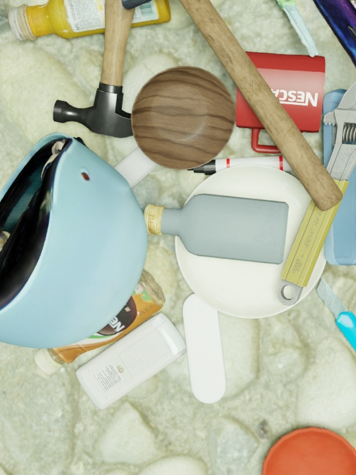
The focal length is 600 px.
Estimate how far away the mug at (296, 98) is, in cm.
70.9
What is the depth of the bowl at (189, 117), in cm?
69.5
